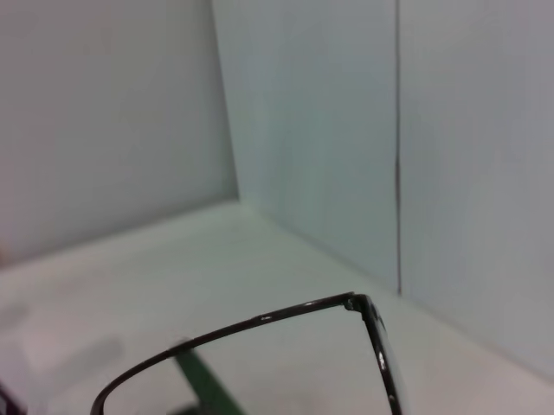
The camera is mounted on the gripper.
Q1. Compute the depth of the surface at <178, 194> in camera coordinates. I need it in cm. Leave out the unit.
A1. 88.1

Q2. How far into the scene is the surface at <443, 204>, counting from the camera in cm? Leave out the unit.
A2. 49.1

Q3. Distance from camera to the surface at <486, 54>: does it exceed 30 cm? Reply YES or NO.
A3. YES

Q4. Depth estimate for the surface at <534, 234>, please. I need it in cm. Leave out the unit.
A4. 41.8

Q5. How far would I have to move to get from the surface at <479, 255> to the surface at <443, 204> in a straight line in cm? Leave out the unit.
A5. 5.6

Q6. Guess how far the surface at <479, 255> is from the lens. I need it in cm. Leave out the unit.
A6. 47.5

